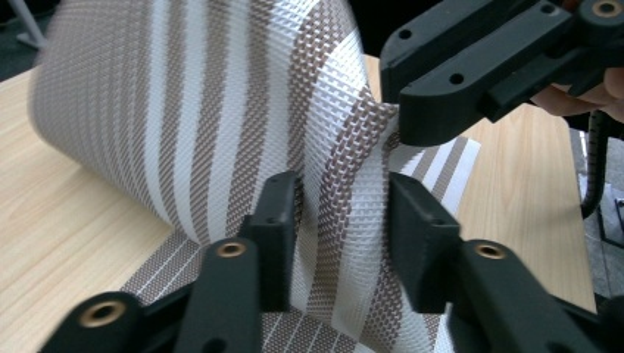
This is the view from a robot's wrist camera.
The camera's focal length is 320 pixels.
Prompt: Let me know the depth of point column 119, row 97. Use a full sentence.
Response: The distance between the camera and point column 119, row 97 comes out to 0.184 m.

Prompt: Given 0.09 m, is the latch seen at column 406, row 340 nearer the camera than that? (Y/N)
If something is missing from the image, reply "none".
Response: none

